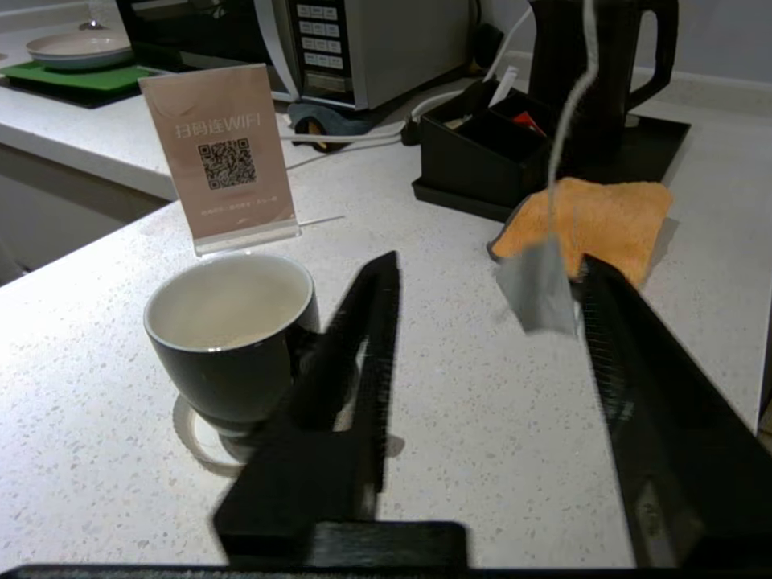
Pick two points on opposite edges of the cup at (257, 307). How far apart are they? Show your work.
Actual size: about 9.5 cm
Edge pixels: (178, 387), (300, 265)
Size in the image = sqrt((300 - 178)^2 + (387 - 265)^2) = 173 px
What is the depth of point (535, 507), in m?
0.296
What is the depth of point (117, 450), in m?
0.324
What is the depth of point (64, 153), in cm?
74.1
